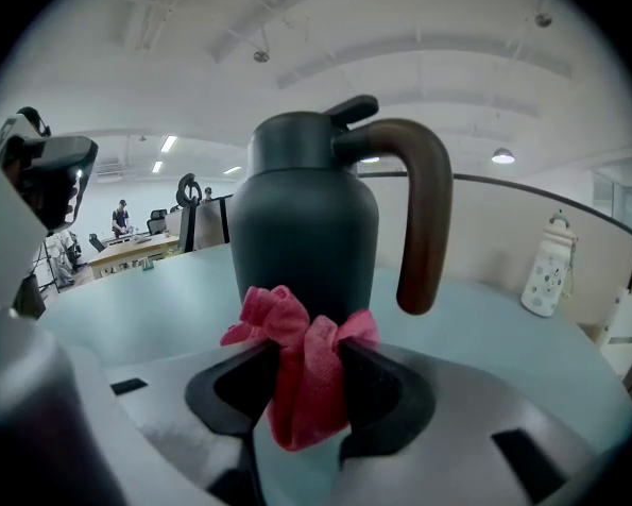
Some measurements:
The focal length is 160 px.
Q1. How much distance separates the camera from the cloth at (301, 367) in meters?
A1. About 0.09 m.

Q2. Which object, pixel (399, 333) or the kettle at (304, 234), has more distance to the camera?
A2. Pixel (399, 333).

Q3. Please report the distance between the lens and pixel (337, 140). Use meters.
A3. About 0.09 m.

Q4. Need depth of pixel (300, 119) from the camera. Use meters.
A4. About 0.09 m.

Q5. quick q: pixel (383, 333) farther from cam than pixel (248, 186)?
A5. Yep.

